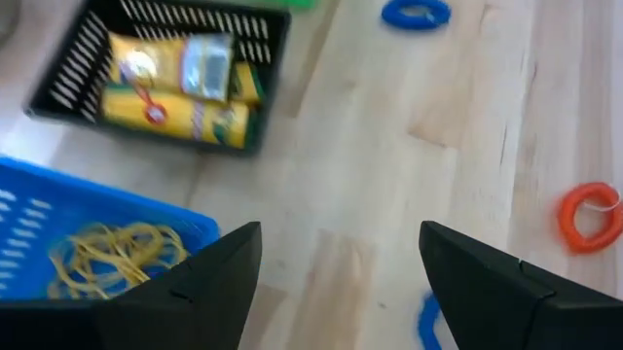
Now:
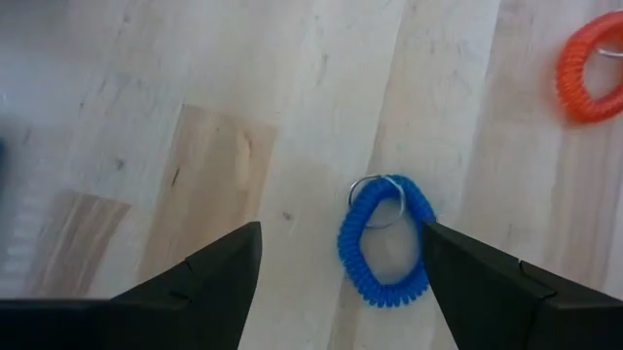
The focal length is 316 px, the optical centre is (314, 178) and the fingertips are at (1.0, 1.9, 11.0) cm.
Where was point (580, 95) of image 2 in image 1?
[575, 235]
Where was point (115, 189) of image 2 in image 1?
[278, 280]
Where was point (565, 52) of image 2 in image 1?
[560, 206]
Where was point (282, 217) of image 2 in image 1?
[380, 306]
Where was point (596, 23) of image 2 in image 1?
[580, 189]
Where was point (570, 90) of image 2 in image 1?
[567, 232]
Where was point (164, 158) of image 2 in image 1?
[308, 262]
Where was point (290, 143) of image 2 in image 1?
[385, 257]
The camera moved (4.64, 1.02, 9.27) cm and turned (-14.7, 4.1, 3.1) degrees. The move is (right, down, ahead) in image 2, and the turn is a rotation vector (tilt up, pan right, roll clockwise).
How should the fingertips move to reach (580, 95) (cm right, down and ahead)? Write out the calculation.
Match in image 1: (575, 235)
Lens distortion: small
Without the rotation = (575, 235) rotated by (14.7, -4.1, -3.1) degrees = (538, 140)
Parallax in y = 140 - 95 = 45 px
Pixels from centre = 140 - 178 = -38 px
Depth = (focal length * move down - pixels from centre * move ahead) / parallax = (316 * 1.02 - (-38) * 9.27) / 45 = (322.32 - (-352.26)) / 45 = 674.58 / 45 = 15.0 cm
Right of the camera ≈ 12.8 cm
Down from the camera ≈ -4.0 cm
From the fingertips = (right, down, depth) - fingertips = (12.8, -4.0, 15.0) - (1.0, 1.9, 11.0) = (11.8, -5.9, 4.0) cm
Between the fingers? no
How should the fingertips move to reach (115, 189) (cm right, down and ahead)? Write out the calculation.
Match in image 1: (278, 280)
Lens distortion: small
Without the rotation = (278, 280) rotated by (14.7, -4.1, -3.1) degrees = (260, 198)
Parallax in x = 260 - 115 = 145 px
Pixels from centre = 260 - 314 = -54 px
Depth = (focal length * move right - pixels from centre * move ahead) / parallax = (316 * 4.64 - (-54) * 9.27) / 145 = (1466.24 - (-500.58)) / 145 = 1966.82 / 145 = 13.6 cm
Right of the camera = (x - centre x) * depth / focal length = (115 - 314) * 13.6 / 316 = -8.6 cm
Down from the camera = (y - centre y) * depth / focal length = (189 - 178) * 13.6 / 316 = 0.5 cm
From the fingertips = (right, down, depth) - fingertips = (-8.6, 0.5, 13.6) - (1.0, 1.9, 11.0) = (-9.6, -1.4, 2.6) cm
Between the fingers? no
